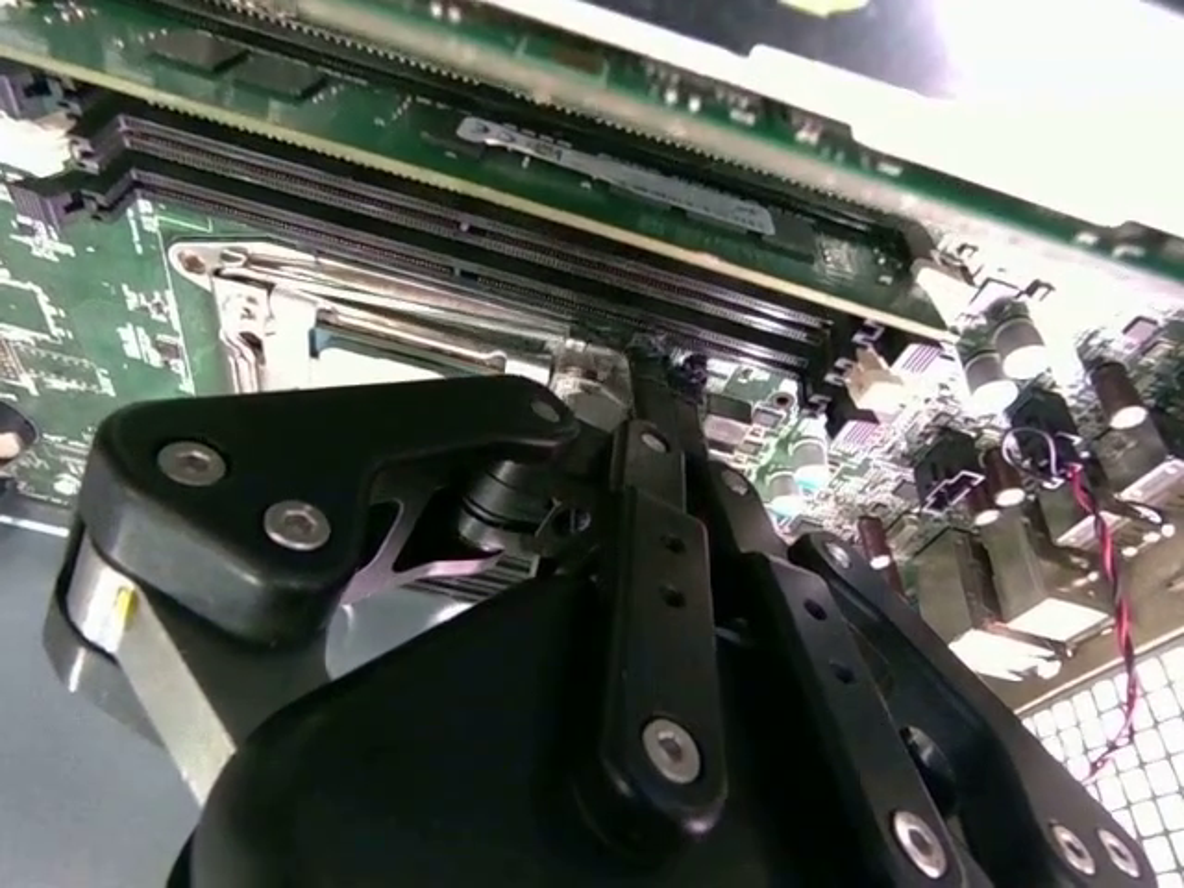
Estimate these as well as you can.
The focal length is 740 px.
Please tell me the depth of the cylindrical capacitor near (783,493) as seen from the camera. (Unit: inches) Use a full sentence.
The camera sees the cylindrical capacitor near (783,493) at a depth of 6.8 in.

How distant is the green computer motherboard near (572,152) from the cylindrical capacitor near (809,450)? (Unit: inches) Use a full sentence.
The direct distance between the cylindrical capacitor near (809,450) and the green computer motherboard near (572,152) works out to 3.5 in.

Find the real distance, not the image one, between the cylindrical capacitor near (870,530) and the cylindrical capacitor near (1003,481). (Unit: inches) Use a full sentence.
Measured in 3D, the distance from the cylindrical capacitor near (870,530) to the cylindrical capacitor near (1003,481) is 1.4 in.

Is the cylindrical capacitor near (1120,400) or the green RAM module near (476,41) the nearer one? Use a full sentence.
Between the cylindrical capacitor near (1120,400) and the green RAM module near (476,41), the lens is nearest to the green RAM module.

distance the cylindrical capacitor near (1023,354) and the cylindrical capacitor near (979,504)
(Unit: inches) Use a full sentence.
The cylindrical capacitor near (979,504) lies at a distance from the cylindrical capacitor near (1023,354) of about 1.7 in.

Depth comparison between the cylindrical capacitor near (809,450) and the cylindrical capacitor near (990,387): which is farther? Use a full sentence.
Comparing the cylindrical capacitor near (809,450) with the cylindrical capacitor near (990,387), the object at greater depth is the cylindrical capacitor near (809,450).

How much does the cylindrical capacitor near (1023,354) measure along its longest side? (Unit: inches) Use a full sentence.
End to end, the cylindrical capacitor near (1023,354) spans about 0.5 in.

